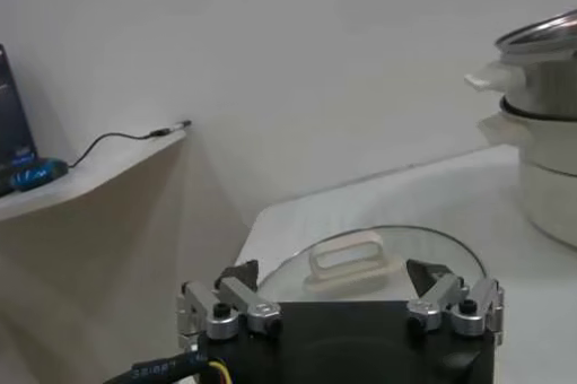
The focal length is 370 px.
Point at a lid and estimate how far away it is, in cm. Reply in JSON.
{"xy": [351, 268], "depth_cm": 42.2}
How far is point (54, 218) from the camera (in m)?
0.852
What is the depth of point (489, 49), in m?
0.669
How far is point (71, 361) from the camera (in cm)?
98.8
